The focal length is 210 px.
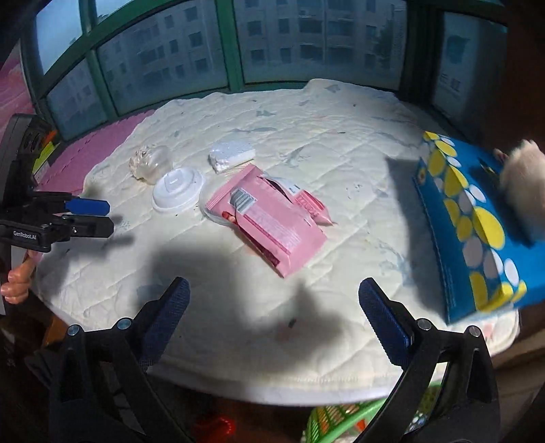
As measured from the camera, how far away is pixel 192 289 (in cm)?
19.2

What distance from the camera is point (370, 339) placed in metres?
0.14

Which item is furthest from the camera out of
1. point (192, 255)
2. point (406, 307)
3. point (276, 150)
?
point (276, 150)

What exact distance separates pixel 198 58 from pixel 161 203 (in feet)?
1.97

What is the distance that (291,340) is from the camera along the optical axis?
0.507 ft

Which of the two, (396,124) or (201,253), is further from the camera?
(396,124)

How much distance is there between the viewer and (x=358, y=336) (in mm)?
149

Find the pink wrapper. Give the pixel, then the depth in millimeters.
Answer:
(273, 222), 201 millimeters

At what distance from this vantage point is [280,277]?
19.4 cm

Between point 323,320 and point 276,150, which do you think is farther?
point 276,150

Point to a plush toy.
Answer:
(525,191)

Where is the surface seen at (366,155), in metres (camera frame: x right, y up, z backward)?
(0.151, 0.106, -0.311)

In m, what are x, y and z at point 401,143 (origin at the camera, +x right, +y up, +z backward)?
(0.247, 0.148, -0.334)

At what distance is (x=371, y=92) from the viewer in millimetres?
505

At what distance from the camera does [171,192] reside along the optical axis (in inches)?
10.49

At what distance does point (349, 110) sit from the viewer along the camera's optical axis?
0.43 meters

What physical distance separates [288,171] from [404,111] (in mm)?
413

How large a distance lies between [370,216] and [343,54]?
1.963ft

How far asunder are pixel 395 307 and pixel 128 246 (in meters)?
0.29
